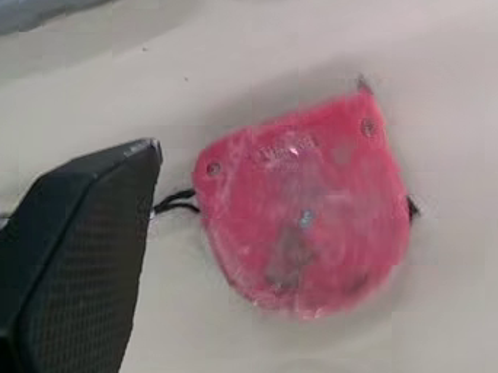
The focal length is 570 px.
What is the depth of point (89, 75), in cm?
17.7
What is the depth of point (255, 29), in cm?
18.1
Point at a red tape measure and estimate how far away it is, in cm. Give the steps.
Location: (302, 209)
Opposite edges: (213, 251), (400, 174)
Span in the image = √((400 − 213)² + (251 − 174)²) = 202 px
Actual span ≈ 5.6 cm
Depth = focal length × actual span ÷ span in the image = 570 × 5.6 ÷ 202 = 15.8 cm
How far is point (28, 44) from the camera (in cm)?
17.9
